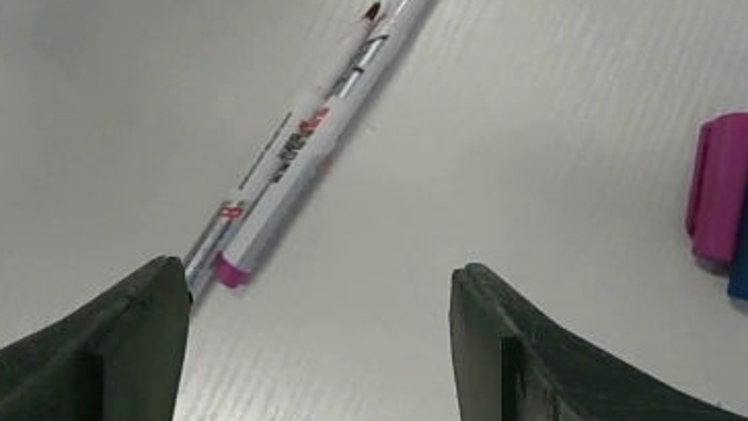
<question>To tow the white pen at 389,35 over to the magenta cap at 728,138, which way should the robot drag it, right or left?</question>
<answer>right</answer>
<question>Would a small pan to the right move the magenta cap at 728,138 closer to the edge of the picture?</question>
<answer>no</answer>
